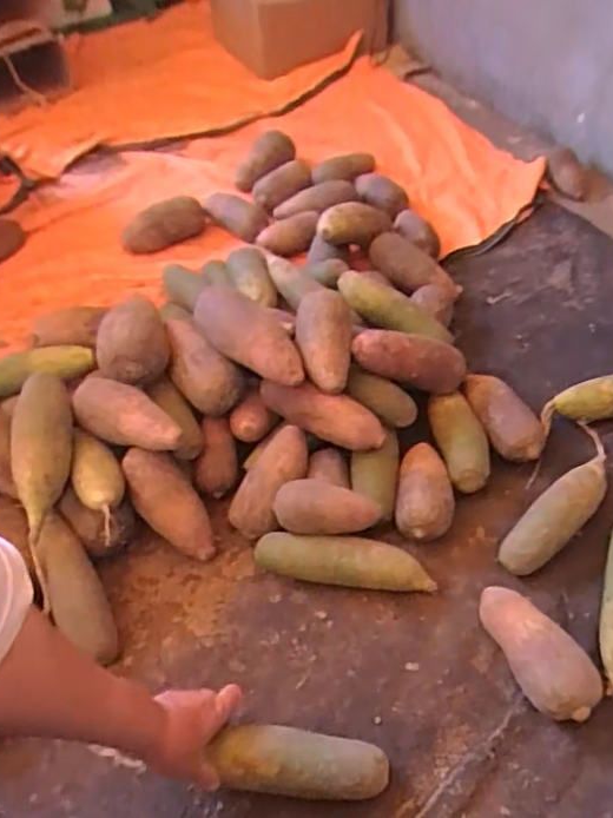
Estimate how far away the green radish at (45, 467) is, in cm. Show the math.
Edges: (34, 373), (34, 540)
Real size ≈ 18.8 cm
Apparent size = 540 − 373 = 167 px
Focal length ≈ 680 px
Distance from the camera = focal length × real size ÷ apparent size = 680 × 18.8 ÷ 167 = 76.6 cm
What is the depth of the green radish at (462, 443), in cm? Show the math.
Edges: (438, 395), (477, 491)
Real size ≈ 13.9 cm
Apparent size = √((477 − 438)² + (491 − 395)²) = 104 px
Distance from the camera = focal length × real size ÷ apparent size = 680 × 13.9 ÷ 104 = 90.9 cm
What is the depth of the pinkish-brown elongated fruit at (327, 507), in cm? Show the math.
Edges: (272, 509), (380, 509)
Real size ≈ 12.7 cm
Apparent size = 380 − 272 = 108 px
Distance from the camera = focal length × real size ÷ apparent size = 680 × 12.7 ÷ 108 = 80.0 cm
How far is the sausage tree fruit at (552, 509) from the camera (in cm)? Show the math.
Edges: (604, 461), (503, 567)
Real size ≈ 17.8 cm
Apparent size = √((604 − 503)² + (567 − 461)²) = 146 px
Distance from the camera = focal length × real size ÷ apparent size = 680 × 17.8 ÷ 146 = 82.9 cm
